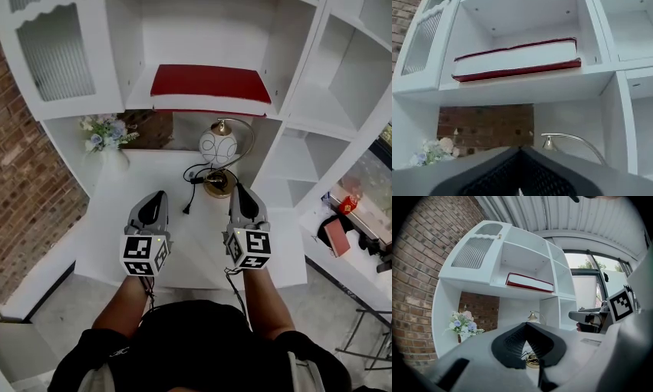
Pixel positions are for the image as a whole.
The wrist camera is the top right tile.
[INFO] width across the red book at x=516, y=60: 5.6 cm
